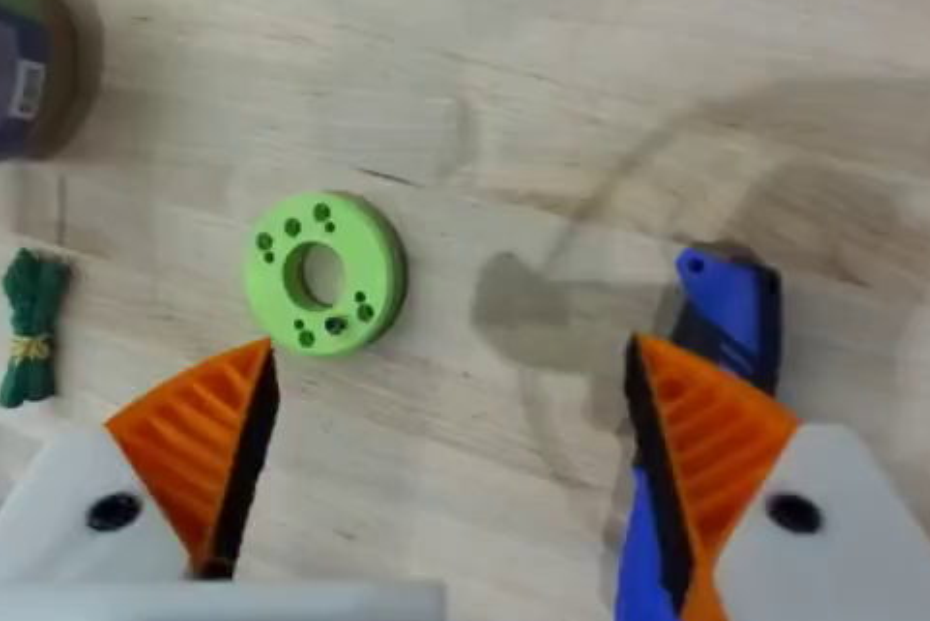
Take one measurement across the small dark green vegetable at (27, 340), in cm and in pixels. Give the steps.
Actual span ≈ 10.0 cm
Endpoints: (19, 405), (40, 252)
Span in pixels = √((40 − 19)² + (405 − 252)²) = 154 px
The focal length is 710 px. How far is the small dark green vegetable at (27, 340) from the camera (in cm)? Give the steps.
Depth = focal length × actual span / span in pixels = 710 × 10.0 / 154 = 46.1 cm
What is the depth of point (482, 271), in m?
0.37
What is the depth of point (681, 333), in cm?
31.7
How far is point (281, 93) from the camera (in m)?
0.39
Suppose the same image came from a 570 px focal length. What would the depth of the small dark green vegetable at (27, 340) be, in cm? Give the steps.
Depth = focal length × actual span / span in pixels = 570 × 10.0 / 154 = 37.0 cm
